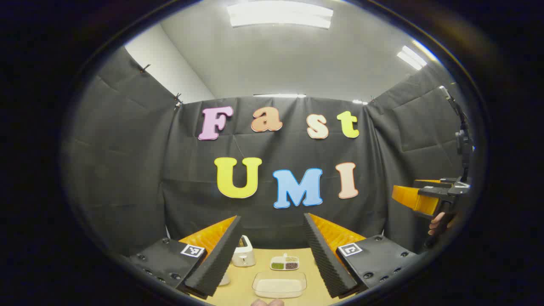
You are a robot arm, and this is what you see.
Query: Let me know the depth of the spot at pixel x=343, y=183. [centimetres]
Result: 91.2 centimetres.
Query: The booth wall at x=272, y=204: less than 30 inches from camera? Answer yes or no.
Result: no
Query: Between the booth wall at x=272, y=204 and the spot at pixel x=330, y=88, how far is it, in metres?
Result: My estimate is 2.906 metres.
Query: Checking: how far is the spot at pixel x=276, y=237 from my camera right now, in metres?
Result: 0.878 metres.
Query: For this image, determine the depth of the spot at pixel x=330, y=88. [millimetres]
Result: 2489 millimetres or so.
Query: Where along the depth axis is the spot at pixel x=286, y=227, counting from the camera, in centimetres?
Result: It's 89.8 centimetres away.
